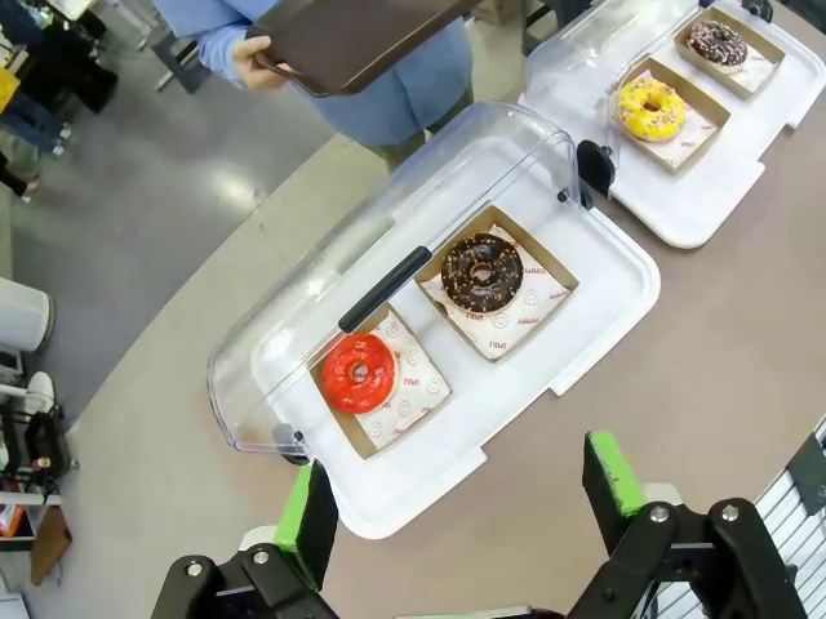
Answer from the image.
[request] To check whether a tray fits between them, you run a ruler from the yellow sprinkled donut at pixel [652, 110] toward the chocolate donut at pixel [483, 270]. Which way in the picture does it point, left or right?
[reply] left
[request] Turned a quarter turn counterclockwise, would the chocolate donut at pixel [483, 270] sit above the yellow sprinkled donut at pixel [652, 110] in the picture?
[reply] no
